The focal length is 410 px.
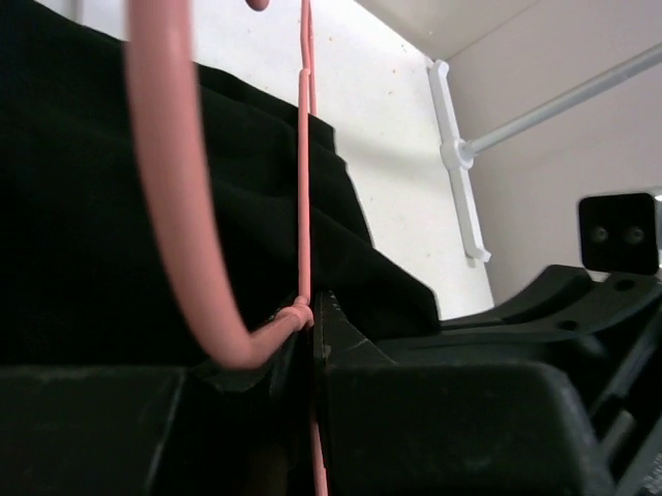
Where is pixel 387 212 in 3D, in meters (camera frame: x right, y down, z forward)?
(0.067, -0.052, 0.506)

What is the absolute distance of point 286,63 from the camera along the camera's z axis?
0.44 metres

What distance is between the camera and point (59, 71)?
0.18 m

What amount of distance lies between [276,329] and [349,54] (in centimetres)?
52.8

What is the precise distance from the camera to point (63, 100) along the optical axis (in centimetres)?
17.9

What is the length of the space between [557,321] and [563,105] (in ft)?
1.69

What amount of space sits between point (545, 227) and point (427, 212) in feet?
0.77

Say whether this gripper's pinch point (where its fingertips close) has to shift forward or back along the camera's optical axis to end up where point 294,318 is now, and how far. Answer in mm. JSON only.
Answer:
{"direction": "back", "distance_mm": 41}

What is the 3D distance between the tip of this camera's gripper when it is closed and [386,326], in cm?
3.0

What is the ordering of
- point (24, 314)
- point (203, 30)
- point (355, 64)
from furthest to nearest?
1. point (355, 64)
2. point (203, 30)
3. point (24, 314)

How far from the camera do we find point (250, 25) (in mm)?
416

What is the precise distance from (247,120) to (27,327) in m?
0.13

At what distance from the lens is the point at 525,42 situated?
27.38 inches

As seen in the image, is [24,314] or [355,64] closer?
[24,314]

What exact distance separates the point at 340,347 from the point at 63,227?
0.14 meters

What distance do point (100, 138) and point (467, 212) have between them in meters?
0.56

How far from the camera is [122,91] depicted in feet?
0.62

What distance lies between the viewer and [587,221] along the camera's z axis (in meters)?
0.21

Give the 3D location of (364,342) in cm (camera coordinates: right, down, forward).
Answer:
(0.7, 2.0, 9.2)

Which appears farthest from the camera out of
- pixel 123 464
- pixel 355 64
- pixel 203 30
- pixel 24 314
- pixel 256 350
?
pixel 355 64

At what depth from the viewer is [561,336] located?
0.489ft

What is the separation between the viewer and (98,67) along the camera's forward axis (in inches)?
7.34

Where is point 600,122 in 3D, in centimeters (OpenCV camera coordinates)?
(41.2, -20.3, 61.7)

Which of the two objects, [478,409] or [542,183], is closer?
[478,409]

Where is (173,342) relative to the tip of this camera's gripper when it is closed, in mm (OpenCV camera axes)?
(-66, 23, 30)

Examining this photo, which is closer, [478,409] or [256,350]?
[478,409]

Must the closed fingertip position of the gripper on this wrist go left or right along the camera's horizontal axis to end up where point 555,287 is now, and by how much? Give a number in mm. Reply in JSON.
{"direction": "right", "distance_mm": 105}
